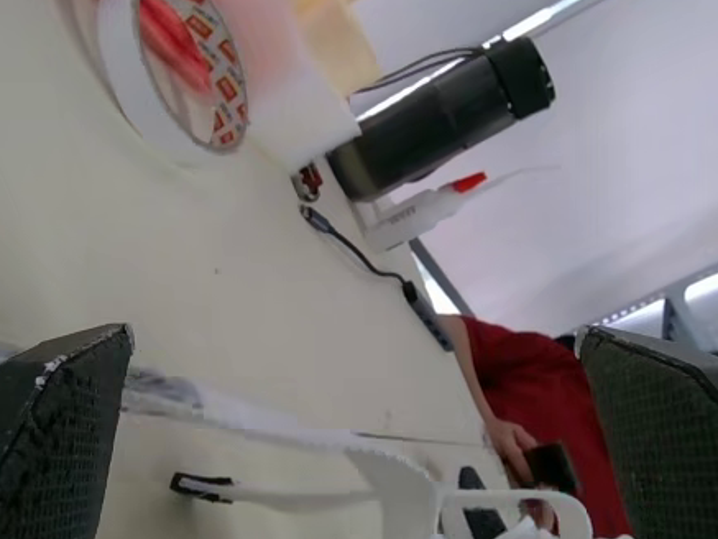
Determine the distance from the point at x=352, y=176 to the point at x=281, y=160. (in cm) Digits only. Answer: 18.4
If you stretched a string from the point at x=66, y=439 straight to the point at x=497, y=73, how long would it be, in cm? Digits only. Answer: 59.7
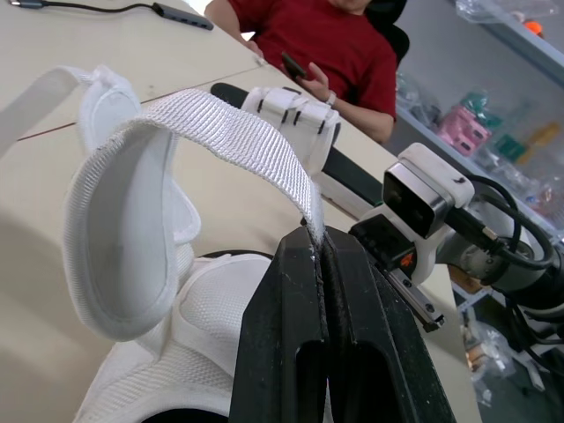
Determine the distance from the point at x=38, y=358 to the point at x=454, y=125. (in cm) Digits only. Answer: 155.5
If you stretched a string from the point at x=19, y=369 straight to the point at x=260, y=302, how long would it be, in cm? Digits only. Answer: 13.6
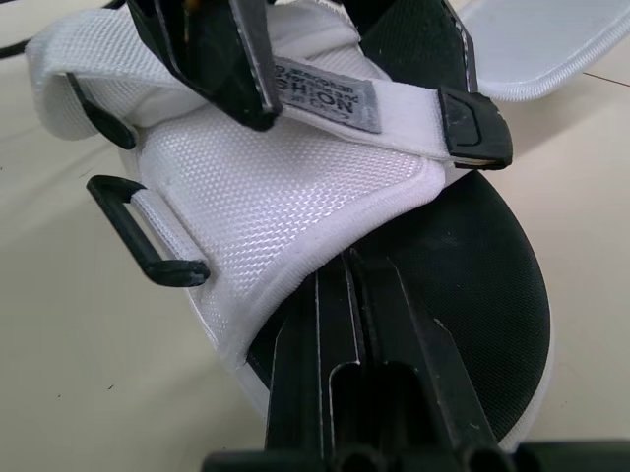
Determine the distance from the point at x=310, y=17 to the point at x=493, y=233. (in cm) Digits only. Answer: 7.4
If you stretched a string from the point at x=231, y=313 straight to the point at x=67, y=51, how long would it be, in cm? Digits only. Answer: 6.9
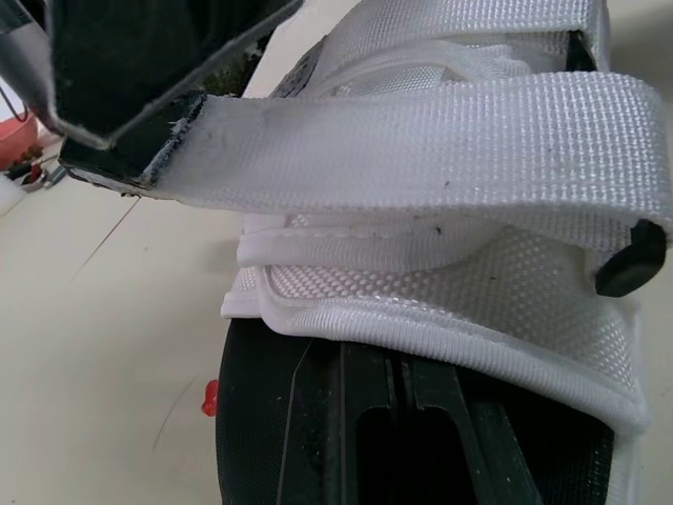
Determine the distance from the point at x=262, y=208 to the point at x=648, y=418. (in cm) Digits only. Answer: 7.7
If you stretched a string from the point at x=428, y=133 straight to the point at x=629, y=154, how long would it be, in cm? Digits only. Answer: 3.0
